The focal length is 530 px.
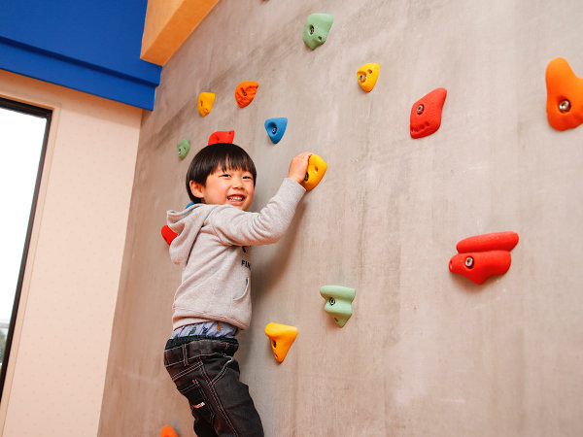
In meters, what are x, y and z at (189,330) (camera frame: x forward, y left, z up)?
(1.52, 0.29, -0.32)

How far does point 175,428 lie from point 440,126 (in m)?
1.53

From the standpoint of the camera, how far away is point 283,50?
1.83 metres

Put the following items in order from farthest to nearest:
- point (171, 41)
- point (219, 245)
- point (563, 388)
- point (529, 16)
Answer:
1. point (171, 41)
2. point (219, 245)
3. point (529, 16)
4. point (563, 388)

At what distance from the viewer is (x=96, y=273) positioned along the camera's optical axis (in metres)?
2.97

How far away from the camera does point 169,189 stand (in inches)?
101

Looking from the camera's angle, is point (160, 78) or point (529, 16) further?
point (160, 78)

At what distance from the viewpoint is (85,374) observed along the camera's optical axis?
2855 mm

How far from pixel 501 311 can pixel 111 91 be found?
2.60 metres

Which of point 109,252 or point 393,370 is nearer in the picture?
point 393,370

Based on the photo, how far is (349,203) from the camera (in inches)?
53.6

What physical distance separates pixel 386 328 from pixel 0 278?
2.45 meters

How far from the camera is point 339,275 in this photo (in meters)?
1.34

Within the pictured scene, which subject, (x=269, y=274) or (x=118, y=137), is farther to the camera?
(x=118, y=137)

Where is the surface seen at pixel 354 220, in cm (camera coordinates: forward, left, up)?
(133, -16, -1)

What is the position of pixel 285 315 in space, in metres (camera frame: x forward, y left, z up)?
(1.51, 0.02, -0.28)

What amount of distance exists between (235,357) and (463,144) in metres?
1.02

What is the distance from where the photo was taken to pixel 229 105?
2.14 metres

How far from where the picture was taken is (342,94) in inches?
58.5

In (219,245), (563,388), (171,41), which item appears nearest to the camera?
(563,388)

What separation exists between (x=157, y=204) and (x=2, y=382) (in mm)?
1223

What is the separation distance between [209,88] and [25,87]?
4.13 feet

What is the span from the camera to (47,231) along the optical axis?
288 cm
